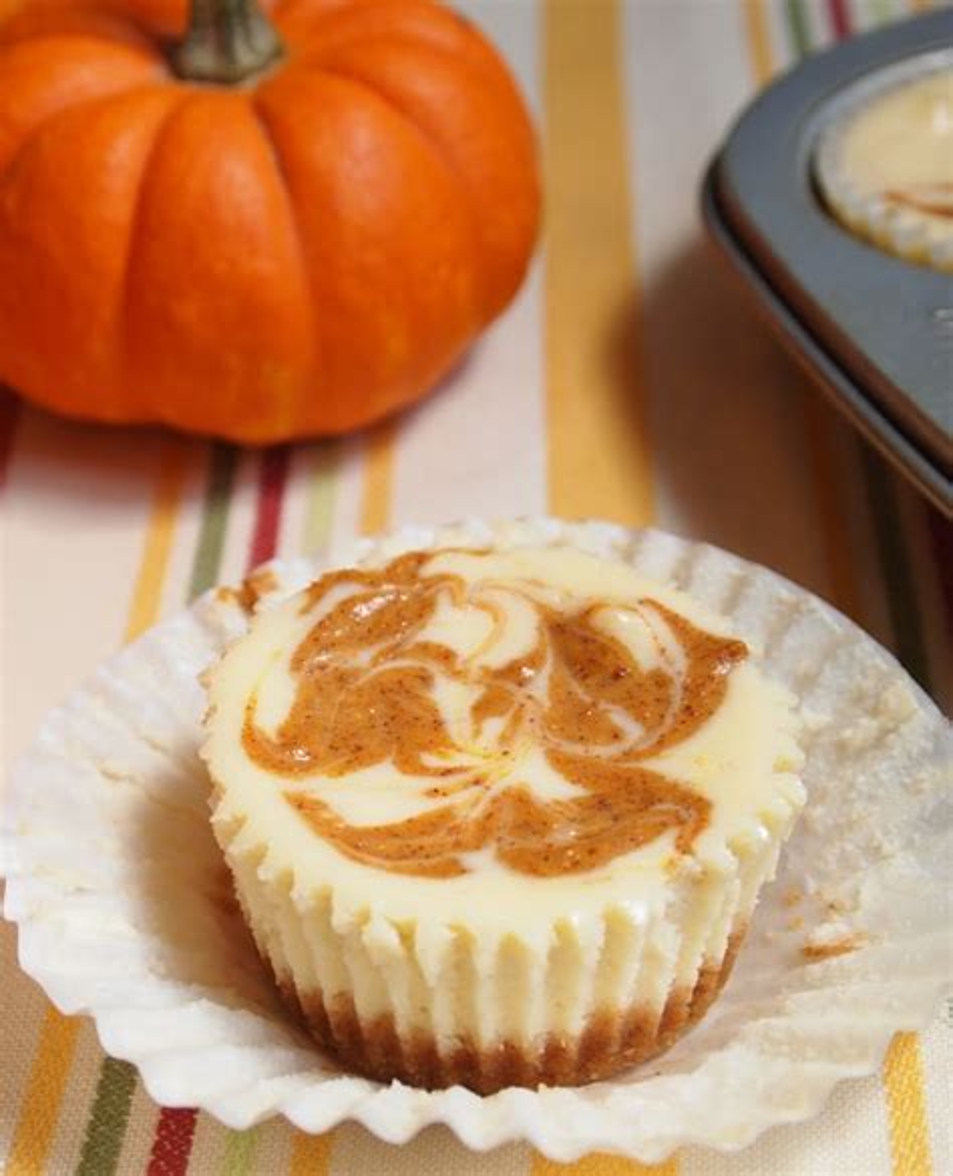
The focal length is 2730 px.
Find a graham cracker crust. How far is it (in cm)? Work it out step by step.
Pixel: (507, 1056)
Edge pixels: (326, 1052), (704, 1012)
Apparent size = √((704 − 326)² + (1052 − 1012)²) = 380 px
Actual size ≈ 4.4 cm
Distance = focal length × actual size ÷ apparent size = 2730 × 4.4 ÷ 380 = 31.6 cm
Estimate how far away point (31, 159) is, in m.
0.41
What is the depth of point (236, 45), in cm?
41.2
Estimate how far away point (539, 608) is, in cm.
33.7
